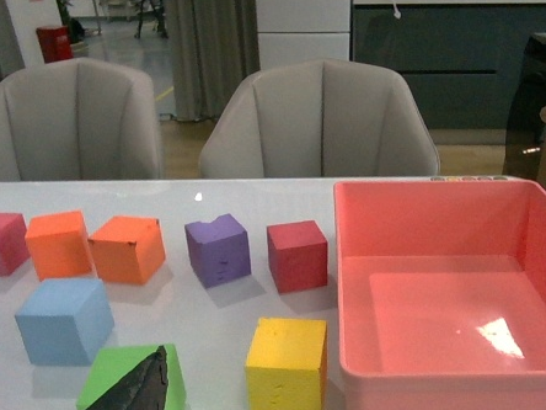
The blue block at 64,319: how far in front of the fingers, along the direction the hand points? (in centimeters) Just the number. 27.4
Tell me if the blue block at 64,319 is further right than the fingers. Nope
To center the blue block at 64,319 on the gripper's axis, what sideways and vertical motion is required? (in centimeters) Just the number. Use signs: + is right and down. (-23.2, 20.8)
